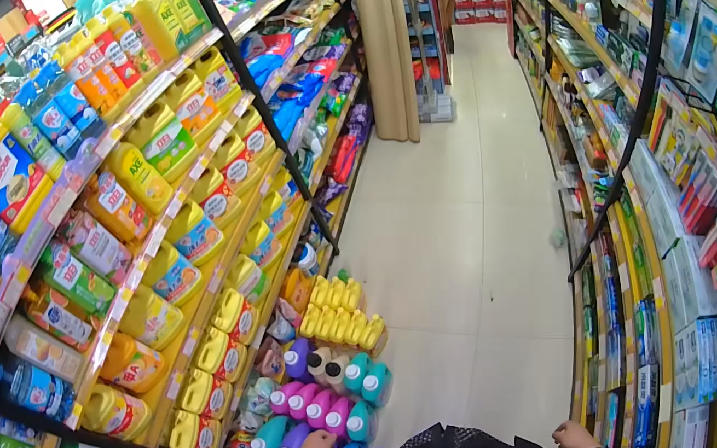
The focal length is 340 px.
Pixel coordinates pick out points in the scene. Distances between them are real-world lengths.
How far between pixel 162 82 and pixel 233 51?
0.33 meters

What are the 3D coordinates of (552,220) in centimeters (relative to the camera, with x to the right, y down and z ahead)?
(102.2, -1.9, 155.7)

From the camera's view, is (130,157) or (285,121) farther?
(285,121)

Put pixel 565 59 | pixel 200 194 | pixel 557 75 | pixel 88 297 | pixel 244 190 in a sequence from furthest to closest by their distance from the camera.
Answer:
pixel 557 75
pixel 565 59
pixel 244 190
pixel 200 194
pixel 88 297

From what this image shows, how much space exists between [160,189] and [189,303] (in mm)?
346

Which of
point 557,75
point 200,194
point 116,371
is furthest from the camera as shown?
point 557,75

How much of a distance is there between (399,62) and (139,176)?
1728 millimetres

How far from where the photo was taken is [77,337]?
0.52 metres

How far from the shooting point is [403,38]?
182.8cm

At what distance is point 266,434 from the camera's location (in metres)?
1.09

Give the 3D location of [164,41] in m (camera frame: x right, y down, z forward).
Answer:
(-0.501, -0.493, 0.690)

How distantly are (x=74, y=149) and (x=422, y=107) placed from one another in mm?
2125

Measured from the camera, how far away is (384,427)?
122.6 centimetres

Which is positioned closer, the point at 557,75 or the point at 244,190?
the point at 244,190

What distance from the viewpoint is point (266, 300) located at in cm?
123.4

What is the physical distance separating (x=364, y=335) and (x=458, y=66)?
2347 millimetres

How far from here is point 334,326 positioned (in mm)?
1400

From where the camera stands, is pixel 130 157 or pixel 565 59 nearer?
pixel 130 157

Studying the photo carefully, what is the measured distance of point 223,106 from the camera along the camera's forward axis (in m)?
0.97

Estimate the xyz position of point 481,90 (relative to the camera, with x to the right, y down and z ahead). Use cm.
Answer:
(96.0, -101.5, 232.4)

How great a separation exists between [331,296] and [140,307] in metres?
0.89

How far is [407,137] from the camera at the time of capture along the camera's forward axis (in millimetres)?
2236

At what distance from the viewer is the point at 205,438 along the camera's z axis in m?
0.83
